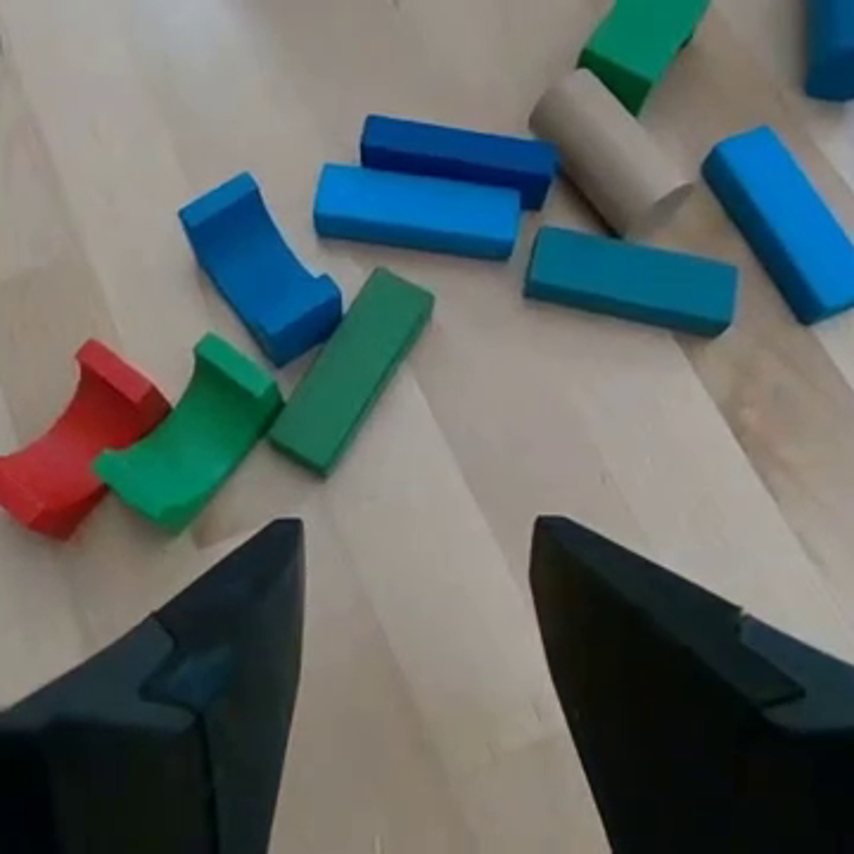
In a y-up frame laid over the photo, is the y component of the offset vector from the plain wood cylinder at pixel column 632, row 186 toward the green block at pixel column 380, row 330 positive or negative?
negative
If you trim the photo inward from its right edge, which gets cut off first, the green block at pixel column 380, row 330 or the plain wood cylinder at pixel column 632, row 186?
the plain wood cylinder
Which of the green block at pixel column 380, row 330 or the plain wood cylinder at pixel column 632, row 186 leaves more empty space between itself and the bottom of the image?
the plain wood cylinder
A box must be placed so both the plain wood cylinder at pixel column 632, row 186 and the green block at pixel column 380, row 330 are to its left in the image. Which one should it sit just beside, the plain wood cylinder at pixel column 632, row 186 or the green block at pixel column 380, row 330?
the plain wood cylinder
